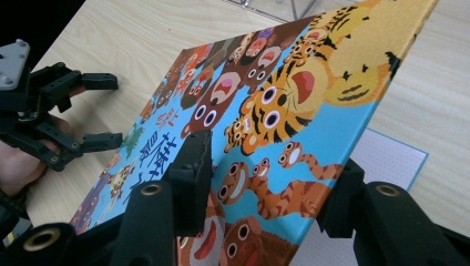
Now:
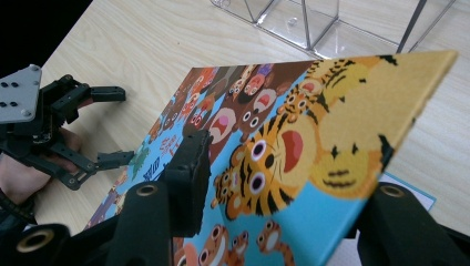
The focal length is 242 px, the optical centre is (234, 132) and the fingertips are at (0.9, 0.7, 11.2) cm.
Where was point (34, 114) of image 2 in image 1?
[17, 84]
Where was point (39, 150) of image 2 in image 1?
[26, 131]
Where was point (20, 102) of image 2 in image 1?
[3, 71]
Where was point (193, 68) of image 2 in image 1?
[184, 50]
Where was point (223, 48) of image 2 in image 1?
[213, 30]
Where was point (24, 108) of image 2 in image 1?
[6, 76]
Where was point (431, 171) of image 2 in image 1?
[422, 126]
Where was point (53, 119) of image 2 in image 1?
[42, 99]
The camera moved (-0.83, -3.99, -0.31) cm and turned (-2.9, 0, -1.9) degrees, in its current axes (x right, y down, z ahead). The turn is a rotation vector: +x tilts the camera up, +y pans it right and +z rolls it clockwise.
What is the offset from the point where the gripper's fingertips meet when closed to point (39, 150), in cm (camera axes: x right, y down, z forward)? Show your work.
Match in image 1: (26, 131)
Lens distortion: small
With the camera's turn undone = (26, 131) rotated by (2.9, 0, 1.9) degrees = (26, 112)
Parallax in y = 112 - 150 = -38 px
Pixels from centre = 112 - 132 = -20 px
Depth = (focal length × move down - pixels from centre × move ahead) / parallax = (242 × (-3.99) - (-20) × (-0.31)) / (-38) = (-965.58 - 6.2) / (-38) = -971.78 / (-38) = 25.6 cm
Right of the camera ≈ -20.9 cm
Down from the camera ≈ 1.9 cm
From the fingertips = (right, down, depth) - fingertips = (-20.9, 1.9, 25.6) - (0.9, 0.7, 11.2) = (-21.8, 1.2, 14.4) cm
Between the fingers? no
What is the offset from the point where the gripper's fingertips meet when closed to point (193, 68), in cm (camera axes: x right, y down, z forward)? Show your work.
Match in image 1: (184, 50)
Lens distortion: small
With the camera's turn undone = (184, 50) rotated by (2.9, 0, 1.9) degrees = (186, 34)
Parallax in y = 34 - 68 = -34 px
Pixels from centre = 34 - 132 = -98 px
Depth = (focal length × move down - pixels from centre × move ahead) / parallax = (242 × (-3.99) - (-98) × (-0.31)) / (-34) = (-965.58 - 30.38) / (-34) = -995.96 / (-34) = 29.3 cm
Right of the camera ≈ -5.0 cm
Down from the camera ≈ -7.9 cm
From the fingertips = (right, down, depth) - fingertips = (-5.0, -7.9, 29.3) - (0.9, 0.7, 11.2) = (-5.9, -8.6, 18.1) cm
Between the fingers? no
